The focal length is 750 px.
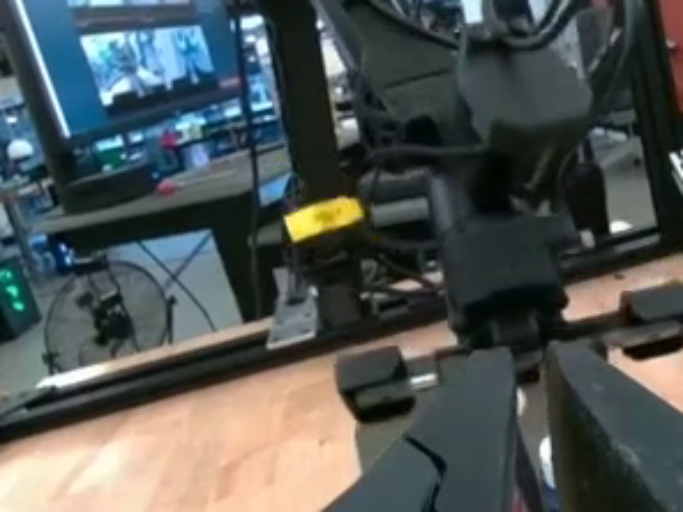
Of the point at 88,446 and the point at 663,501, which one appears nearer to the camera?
the point at 663,501

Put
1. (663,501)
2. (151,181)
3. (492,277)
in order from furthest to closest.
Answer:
1. (151,181)
2. (492,277)
3. (663,501)

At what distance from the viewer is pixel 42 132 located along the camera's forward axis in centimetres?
125.6

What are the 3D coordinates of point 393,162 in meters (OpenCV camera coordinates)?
(0.030, -0.052, 0.418)

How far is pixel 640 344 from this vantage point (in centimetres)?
37.6

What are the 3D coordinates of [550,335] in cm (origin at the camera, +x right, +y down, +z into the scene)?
(10.3, 3.9, 35.7)

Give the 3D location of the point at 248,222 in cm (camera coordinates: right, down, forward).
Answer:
(-13.4, -5.1, 115.1)

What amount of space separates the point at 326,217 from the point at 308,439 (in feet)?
0.721

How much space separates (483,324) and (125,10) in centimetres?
126.1

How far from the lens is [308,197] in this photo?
709mm

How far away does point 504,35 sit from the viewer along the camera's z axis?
0.358 meters

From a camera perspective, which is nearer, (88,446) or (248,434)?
(248,434)

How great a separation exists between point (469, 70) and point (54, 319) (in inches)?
133.33

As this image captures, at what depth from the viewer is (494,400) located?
84 millimetres

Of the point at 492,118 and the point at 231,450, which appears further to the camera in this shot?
the point at 231,450

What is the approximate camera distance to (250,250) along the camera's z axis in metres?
1.159

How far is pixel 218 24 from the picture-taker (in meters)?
1.714

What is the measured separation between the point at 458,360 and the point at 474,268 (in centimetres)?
5.1

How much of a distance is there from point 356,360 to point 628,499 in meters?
0.306

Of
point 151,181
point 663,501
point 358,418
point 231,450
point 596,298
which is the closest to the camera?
point 663,501

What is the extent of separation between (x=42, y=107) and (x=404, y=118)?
969 mm

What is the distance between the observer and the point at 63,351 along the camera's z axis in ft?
10.993

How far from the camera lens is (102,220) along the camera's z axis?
48.86 inches
